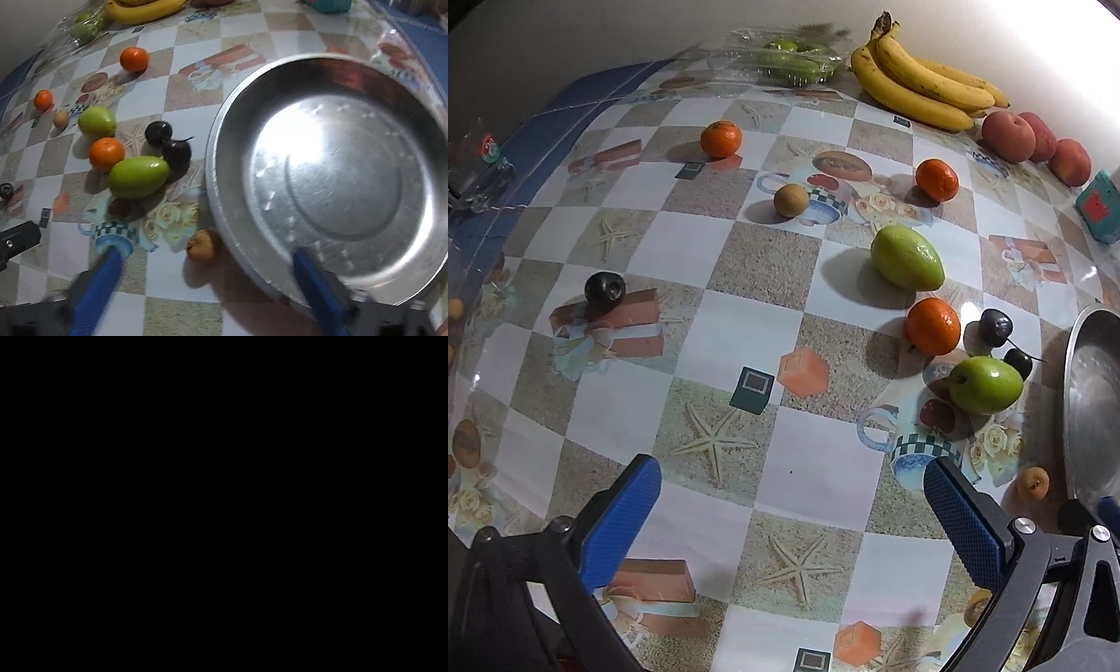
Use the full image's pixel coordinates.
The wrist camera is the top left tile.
1. how far away is the table at (168, 303) from the small brown fruit at (203, 245)
I need it in millimetres.
62 millimetres
2. How wide do my fingers need to spread to hold the small brown fruit at (203, 245) in millimetres?
22 millimetres
3. For this image, determine the depth of the metal pan at (335, 167). I need it in millimetres.
176 millimetres
